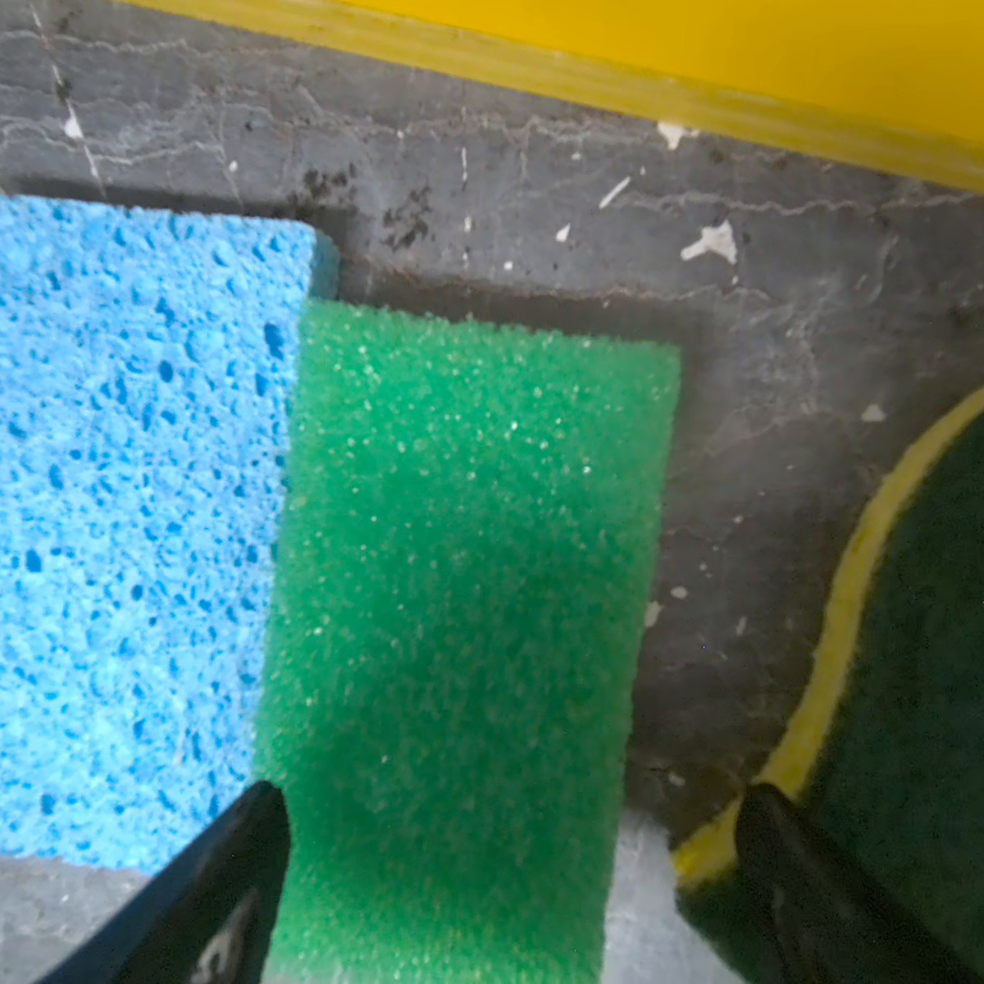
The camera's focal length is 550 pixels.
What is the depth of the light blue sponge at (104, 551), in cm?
10.0
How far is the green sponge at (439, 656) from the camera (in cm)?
9.8
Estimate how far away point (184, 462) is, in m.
0.10
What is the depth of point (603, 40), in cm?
10.4
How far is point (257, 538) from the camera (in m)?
0.10
